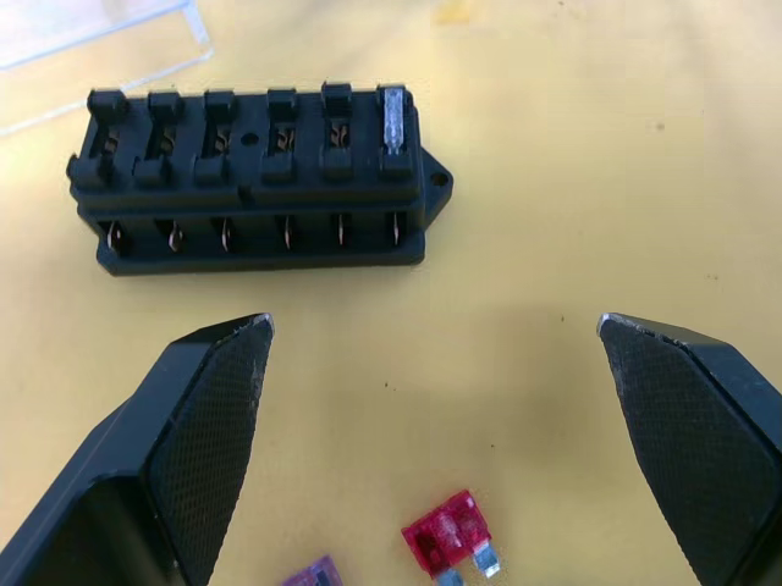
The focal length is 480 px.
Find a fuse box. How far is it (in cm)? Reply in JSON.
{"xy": [251, 183], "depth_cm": 11.7}
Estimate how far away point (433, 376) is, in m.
0.120
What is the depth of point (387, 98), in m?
0.124
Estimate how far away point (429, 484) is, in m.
0.110
